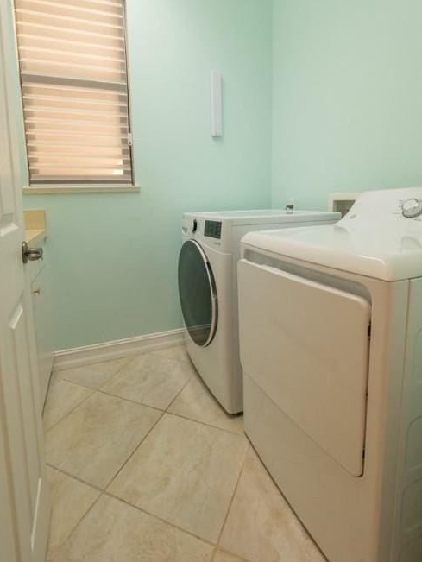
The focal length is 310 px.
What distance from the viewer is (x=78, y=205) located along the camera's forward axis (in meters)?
1.82

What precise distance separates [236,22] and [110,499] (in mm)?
2630

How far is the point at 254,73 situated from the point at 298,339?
199cm

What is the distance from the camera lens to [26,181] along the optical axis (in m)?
1.72

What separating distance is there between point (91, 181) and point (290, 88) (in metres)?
1.40

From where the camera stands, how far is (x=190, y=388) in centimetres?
175

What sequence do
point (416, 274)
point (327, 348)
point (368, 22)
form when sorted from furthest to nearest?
point (368, 22) → point (327, 348) → point (416, 274)

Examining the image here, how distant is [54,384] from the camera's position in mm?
1816

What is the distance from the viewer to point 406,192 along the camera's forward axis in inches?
41.3

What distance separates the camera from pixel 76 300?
1.92 metres

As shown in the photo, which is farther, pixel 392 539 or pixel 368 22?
pixel 368 22

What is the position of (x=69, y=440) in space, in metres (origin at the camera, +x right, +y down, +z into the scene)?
(-0.62, 0.69, 1.40)

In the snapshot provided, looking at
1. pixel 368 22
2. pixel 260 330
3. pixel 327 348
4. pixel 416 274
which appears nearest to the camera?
pixel 416 274

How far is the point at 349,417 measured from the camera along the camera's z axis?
70 centimetres

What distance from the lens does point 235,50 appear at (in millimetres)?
1957

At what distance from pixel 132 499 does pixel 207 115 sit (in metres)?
2.07

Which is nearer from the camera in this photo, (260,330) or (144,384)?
(260,330)

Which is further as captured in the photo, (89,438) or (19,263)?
(89,438)

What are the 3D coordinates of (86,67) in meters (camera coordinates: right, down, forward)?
(-0.73, -1.25, 1.73)

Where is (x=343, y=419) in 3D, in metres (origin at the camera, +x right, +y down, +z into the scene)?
(0.30, 0.31, 0.72)

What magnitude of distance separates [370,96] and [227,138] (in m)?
0.95

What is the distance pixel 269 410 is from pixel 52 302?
1399 mm

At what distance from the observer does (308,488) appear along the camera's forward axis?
0.94m
